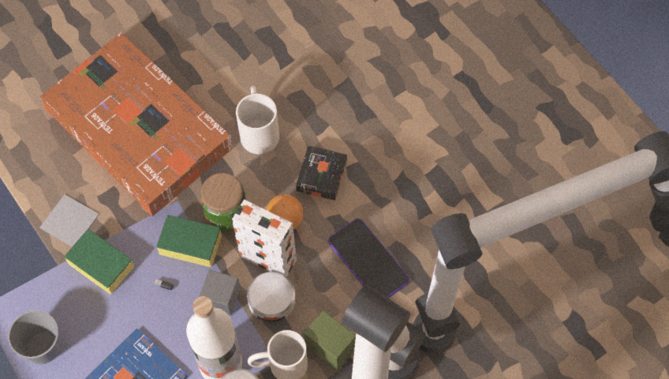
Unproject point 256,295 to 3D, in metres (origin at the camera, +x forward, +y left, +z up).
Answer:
(2.276, 0.137, -0.187)

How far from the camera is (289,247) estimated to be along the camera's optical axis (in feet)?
7.372

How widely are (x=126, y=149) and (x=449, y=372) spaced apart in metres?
0.713

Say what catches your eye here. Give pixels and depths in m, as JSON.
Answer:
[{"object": "phone", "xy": [368, 258], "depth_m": 2.332}, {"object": "tile", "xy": [69, 220], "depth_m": 2.377}]

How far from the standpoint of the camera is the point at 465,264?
1.912m

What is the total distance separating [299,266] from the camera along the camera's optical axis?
2.336 meters

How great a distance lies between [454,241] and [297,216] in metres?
0.510

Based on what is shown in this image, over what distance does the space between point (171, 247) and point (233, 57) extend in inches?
16.84

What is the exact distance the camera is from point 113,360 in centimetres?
225.7

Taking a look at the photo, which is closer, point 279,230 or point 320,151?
point 279,230

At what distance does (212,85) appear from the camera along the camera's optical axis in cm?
249.5

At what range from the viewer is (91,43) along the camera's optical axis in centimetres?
253.9

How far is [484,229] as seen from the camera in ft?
6.226

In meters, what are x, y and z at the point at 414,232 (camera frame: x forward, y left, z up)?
(2.361, -0.146, -0.079)

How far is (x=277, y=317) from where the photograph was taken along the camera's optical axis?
2.266 metres

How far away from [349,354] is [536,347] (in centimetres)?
32.9

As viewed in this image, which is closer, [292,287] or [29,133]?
[292,287]

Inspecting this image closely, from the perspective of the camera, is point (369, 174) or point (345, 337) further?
point (369, 174)
